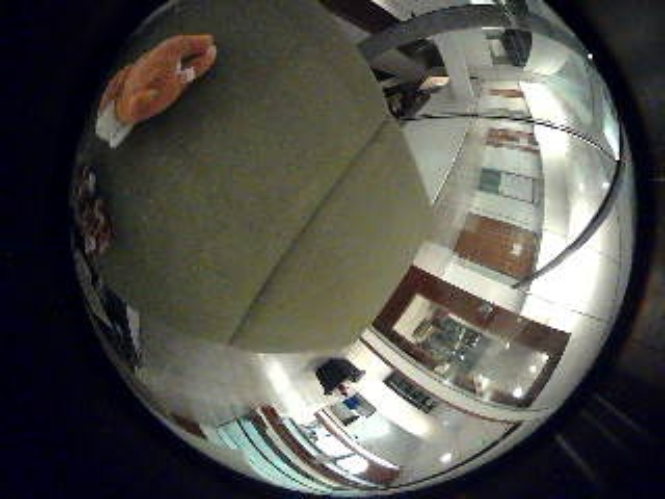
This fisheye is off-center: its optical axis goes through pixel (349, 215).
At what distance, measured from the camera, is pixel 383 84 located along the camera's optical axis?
439.1 centimetres

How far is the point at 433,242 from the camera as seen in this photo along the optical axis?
176.3 cm

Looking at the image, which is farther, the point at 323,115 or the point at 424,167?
the point at 424,167

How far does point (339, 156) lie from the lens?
0.294 m

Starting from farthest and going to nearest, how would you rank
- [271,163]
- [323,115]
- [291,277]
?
1. [291,277]
2. [323,115]
3. [271,163]

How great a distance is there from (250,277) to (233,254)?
56mm

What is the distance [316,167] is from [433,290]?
1627 mm

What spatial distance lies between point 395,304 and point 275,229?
1.582 meters

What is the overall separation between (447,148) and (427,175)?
0.755 meters

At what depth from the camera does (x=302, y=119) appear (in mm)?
227

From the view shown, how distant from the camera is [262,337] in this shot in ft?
0.900

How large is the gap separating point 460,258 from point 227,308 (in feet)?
7.029

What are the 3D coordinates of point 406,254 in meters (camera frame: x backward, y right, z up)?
(-0.602, 0.216, -0.171)

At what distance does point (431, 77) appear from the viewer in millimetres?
3743

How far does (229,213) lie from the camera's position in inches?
7.57

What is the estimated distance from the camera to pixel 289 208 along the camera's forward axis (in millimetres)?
257

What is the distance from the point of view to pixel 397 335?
1.211m

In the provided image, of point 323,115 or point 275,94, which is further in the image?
point 323,115

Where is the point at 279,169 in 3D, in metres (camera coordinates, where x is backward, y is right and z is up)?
(-0.228, -0.115, 0.068)

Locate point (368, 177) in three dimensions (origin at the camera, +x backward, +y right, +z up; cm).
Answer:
(-35.6, 3.7, 8.0)

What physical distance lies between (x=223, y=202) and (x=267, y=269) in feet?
0.461

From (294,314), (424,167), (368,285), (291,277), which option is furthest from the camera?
(424,167)

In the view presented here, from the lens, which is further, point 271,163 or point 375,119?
point 375,119
